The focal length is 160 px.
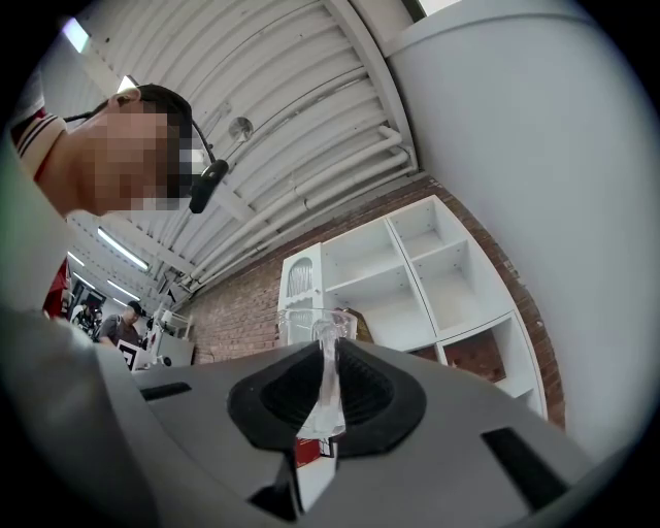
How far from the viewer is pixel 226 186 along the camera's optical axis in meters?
1.519

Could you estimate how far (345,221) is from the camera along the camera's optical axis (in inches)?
58.37

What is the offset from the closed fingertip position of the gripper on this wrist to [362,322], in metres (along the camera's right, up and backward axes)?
(0.171, -0.254, -0.659)

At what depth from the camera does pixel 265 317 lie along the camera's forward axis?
1359 mm

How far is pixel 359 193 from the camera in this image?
134.9cm

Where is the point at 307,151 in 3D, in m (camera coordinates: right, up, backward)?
(-0.228, 1.117, -1.356)

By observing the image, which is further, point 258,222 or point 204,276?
point 204,276

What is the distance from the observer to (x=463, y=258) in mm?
599

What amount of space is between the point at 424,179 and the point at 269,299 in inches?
74.30

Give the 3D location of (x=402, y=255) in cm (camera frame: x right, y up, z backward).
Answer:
(31.3, 3.3, -64.2)

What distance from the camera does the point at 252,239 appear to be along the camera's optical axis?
1696mm

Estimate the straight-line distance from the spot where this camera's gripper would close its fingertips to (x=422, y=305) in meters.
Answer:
0.530

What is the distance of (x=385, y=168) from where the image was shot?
113.5cm

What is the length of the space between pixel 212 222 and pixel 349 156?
2000 mm

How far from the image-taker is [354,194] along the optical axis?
136.4 cm

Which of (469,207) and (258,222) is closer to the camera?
(469,207)

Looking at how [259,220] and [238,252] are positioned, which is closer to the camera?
[259,220]

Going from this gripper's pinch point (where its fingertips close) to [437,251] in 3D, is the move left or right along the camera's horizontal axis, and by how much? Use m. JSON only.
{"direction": "right", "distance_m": 0.447}

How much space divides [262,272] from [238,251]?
44.3 cm

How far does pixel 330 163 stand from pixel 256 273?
5.054 feet

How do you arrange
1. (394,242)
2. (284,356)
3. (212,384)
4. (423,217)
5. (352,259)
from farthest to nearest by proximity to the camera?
(352,259), (423,217), (394,242), (284,356), (212,384)

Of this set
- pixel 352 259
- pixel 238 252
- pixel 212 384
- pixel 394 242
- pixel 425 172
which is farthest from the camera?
pixel 238 252

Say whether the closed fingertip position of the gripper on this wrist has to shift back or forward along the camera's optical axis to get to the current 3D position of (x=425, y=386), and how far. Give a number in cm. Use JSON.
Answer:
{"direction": "back", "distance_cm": 5.9}

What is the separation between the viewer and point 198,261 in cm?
247.5

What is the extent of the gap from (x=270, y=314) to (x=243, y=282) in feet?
2.744

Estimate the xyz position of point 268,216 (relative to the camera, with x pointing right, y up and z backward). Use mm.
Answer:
(-622, 468, -1468)

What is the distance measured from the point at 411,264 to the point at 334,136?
4.667 feet
